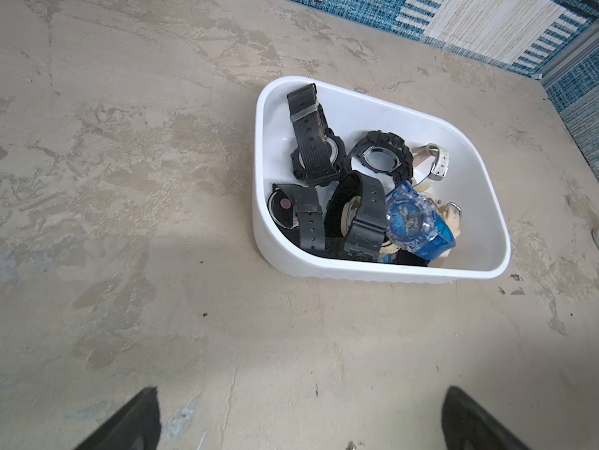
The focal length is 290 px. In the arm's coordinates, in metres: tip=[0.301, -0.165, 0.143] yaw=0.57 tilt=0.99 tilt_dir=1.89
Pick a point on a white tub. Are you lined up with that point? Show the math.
White tub: at (475, 195)
Spot straight below the gripper: (237, 396)
Gap right in the image ~ 0.230 m
Gap up in the image ~ 0.181 m
Image right, in the arm's axes = (cos(yaw), sin(yaw)) = (cos(0.57), sin(0.57)) = (0.842, 0.540)
Image up, in the arm's axes = (-sin(yaw), cos(yaw)) = (-0.540, 0.842)
Move = gap right * image right + gap up * image up = 0.230 * (0.842, 0.540) + 0.181 * (-0.540, 0.842) = (0.096, 0.277) m
Target = tip + move = (0.301, -0.165) + (0.096, 0.277) = (0.397, 0.112) m
Distance to move = sqrt(0.096**2 + 0.277**2) = 0.293 m
Lined up (within 0.02 m)? 0.293 >= 0.02, so no
